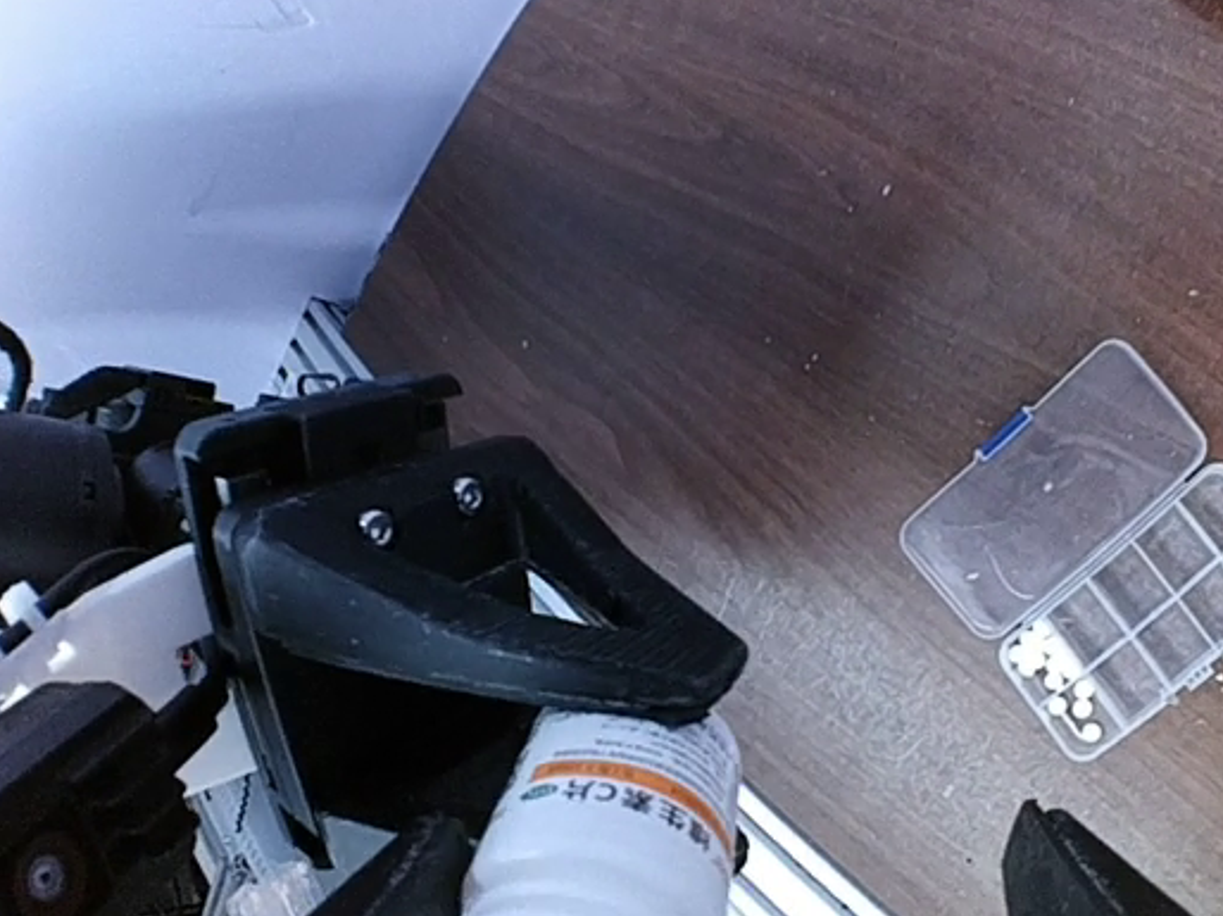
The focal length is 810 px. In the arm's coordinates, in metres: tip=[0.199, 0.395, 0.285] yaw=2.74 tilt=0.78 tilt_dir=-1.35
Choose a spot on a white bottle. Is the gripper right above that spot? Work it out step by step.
White bottle: pixel (598, 886)
Where the gripper would land: (741, 865)
Error right in the image: about -0.004 m
Error up in the image: about 0.004 m
Image right, in the arm's axes = (cos(yaw), sin(yaw)) = (cos(2.74), sin(2.74)) = (-0.920, 0.391)
Image up, in the arm's axes = (-sin(yaw), cos(yaw)) = (-0.391, -0.920)
Move = error right * image right + error up * image up = -0.004 * (-0.920, 0.391) + 0.004 * (-0.391, -0.920) = (0.002, -0.005) m
Goal = tip + move = (0.199, 0.395) + (0.002, -0.005) = (0.201, 0.390) m
Length of the move = sqrt(0.002^2 + (-0.005)^2) = 0.005 m
Lined up (within 0.02 m)? 0.005 < 0.02, so yes
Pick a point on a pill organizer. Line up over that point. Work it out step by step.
Pill organizer: pixel (1121, 565)
Where the gripper would land: (741, 865)
Error right in the image: about 0.032 m
Error up in the image: about 0.040 m
Image right, in the arm's axes = (cos(yaw), sin(yaw)) = (cos(2.74), sin(2.74)) = (-0.920, 0.391)
Image up, in the arm's axes = (-sin(yaw), cos(yaw)) = (-0.391, -0.920)
Move = error right * image right + error up * image up = 0.032 * (-0.920, 0.391) + 0.040 * (-0.391, -0.920) = (-0.045, -0.024) m
Goal = tip + move = (0.199, 0.395) + (-0.045, -0.024) = (0.154, 0.371) m
Length of the move = sqrt((-0.045)^2 + (-0.024)^2) = 0.051 m
Lined up already (within 0.02 m)? 0.051 >= 0.02, so no
